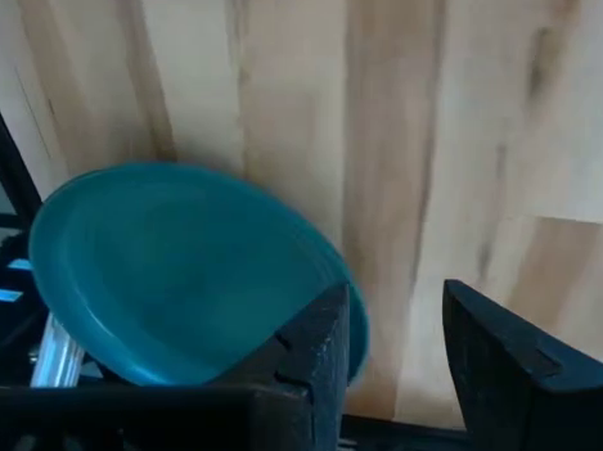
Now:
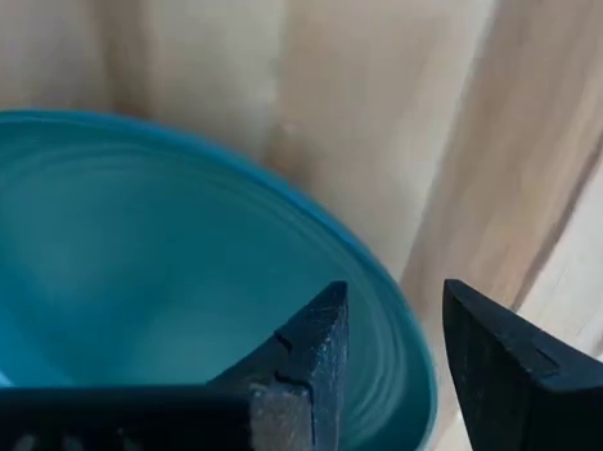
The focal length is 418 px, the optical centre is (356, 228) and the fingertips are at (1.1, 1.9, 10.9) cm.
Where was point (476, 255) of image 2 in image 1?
[381, 217]
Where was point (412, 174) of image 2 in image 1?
[328, 174]
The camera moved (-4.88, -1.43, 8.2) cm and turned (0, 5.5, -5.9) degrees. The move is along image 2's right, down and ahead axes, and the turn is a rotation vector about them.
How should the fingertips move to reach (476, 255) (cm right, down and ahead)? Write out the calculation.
Same point in image 1: (381, 217)
Lens distortion: small
Corrected for the turn = (381, 217) rotated by (0, -5.5, 5.9) degrees = (342, 218)
Shift in x = 342 − 476 = -134 px
Pixels from centre = 342 − 356 = -14 px
Depth = (focal length × move right − pixels from centre × move ahead) ÷ shift = (418 × (-4.88) − (-14) × 8.2) ÷ (-134) = (-2039.84 − (-114.8)) ÷ (-134) = -1925.04 ÷ (-134) = 14.4 cm
Right of the camera = (x − centre x) × depth ÷ focal length = (476 − 356) × 14.4 ÷ 418 = 4.1 cm
Down from the camera = (y − centre y) × depth ÷ focal length = (255 − 228) × 14.4 ÷ 418 = 0.9 cm
From the fingertips = (right, down, depth) − fingertips = (4.1, 0.9, 14.4) − (1.1, 1.9, 10.9) = (3.0, -1.0, 3.5) cm
Would the fingertips close on that exact spot? no
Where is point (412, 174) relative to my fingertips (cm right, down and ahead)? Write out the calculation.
Same point in image 1: (328, 174)
Lens distortion: small
Corrected for the turn = (328, 174) rotated by (0, -5.5, 5.9) degrees = (293, 169)
Shift in x = 293 − 412 = -119 px
Pixels from centre = 293 − 356 = -63 px
Depth = (focal length × move right − pixels from centre × move ahead) ÷ shift = (418 × (-4.88) − (-63) × 8.2) ÷ (-119) = (-2039.84 − (-516.6)) ÷ (-119) = -1523.24 ÷ (-119) = 12.8 cm
Right of the camera = (x − centre x) × depth ÷ focal length = (412 − 356) × 12.8 ÷ 418 = 1.7 cm
Down from the camera = (y − centre y) × depth ÷ focal length = (174 − 228) × 12.8 ÷ 418 = -1.7 cm
From the fingertips = (right, down, depth) − fingertips = (1.7, -1.7, 12.8) − (1.1, 1.9, 10.9) = (0.6, -3.6, 1.9) cm
Would the fingertips close on that exact spot? no
